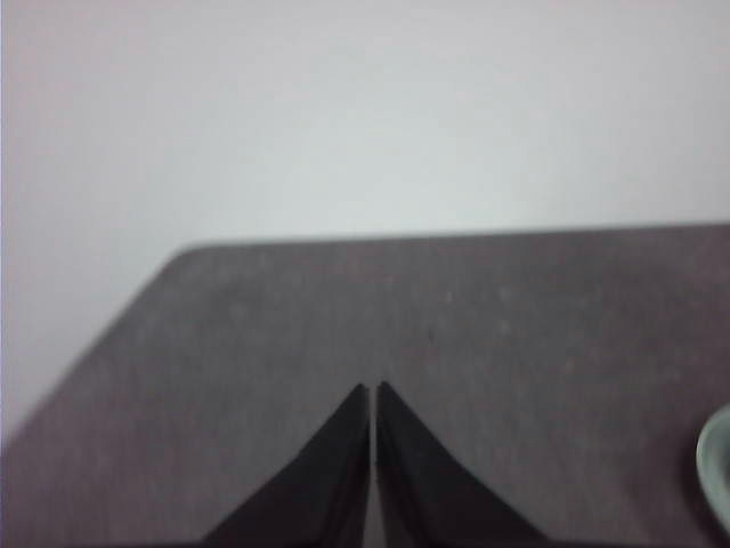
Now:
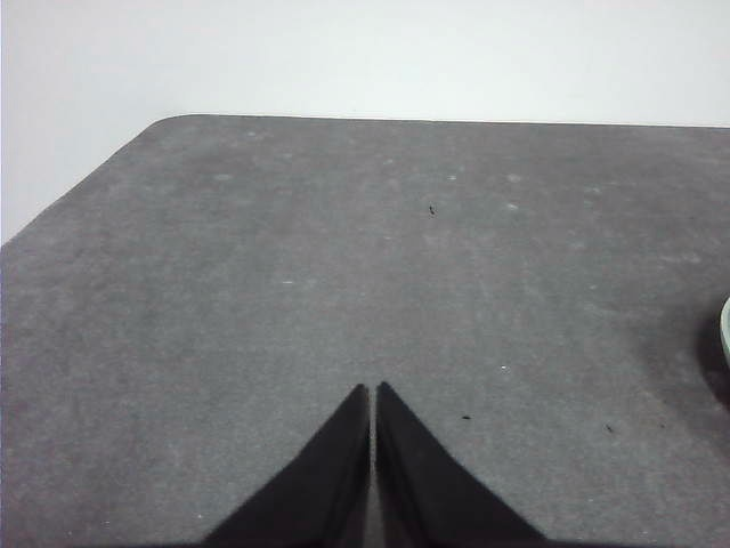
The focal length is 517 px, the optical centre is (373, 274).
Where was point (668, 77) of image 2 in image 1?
[643, 186]
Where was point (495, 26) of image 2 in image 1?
[478, 155]
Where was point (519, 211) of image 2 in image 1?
[511, 331]
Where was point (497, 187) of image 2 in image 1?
[490, 306]
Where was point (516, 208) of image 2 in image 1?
[508, 327]
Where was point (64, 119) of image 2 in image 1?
[94, 254]
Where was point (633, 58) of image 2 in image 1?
[607, 173]
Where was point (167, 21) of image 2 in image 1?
[187, 167]
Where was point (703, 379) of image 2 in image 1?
[684, 508]
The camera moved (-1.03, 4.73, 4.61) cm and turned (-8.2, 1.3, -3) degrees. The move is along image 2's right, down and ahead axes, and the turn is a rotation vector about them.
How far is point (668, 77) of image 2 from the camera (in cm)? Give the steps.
Match in image 1: (643, 186)
Lens distortion: small
Corrected for the turn = (643, 186) rotated by (8.2, -1.3, 3) degrees = (643, 124)
Shift in y = 124 − 77 = 47 px
Pixels from centre = 124 − 274 = -150 px
Depth = (focal length × move down − pixels from centre × move ahead) ÷ shift = (517 × 4.73 − (-150) × 4.61) ÷ 47 = (2445.41 − (-691.5)) ÷ 47 = 3136.91 ÷ 47 = 66.7 cm
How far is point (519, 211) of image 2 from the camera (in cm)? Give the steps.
Match in image 1: (511, 331)
Lens distortion: small
Corrected for the turn = (511, 331) rotated by (8.2, -1.3, 3) degrees = (496, 263)
Shift in y = 263 − 211 = 52 px
Pixels from centre = 263 − 274 = -11 px
Depth = (focal length × move down − pixels from centre × move ahead) ÷ shift = (517 × 4.73 − (-11) × 4.61) ÷ 52 = (2445.41 − (-50.71)) ÷ 52 = 2496.12 ÷ 52 = 48.0 cm
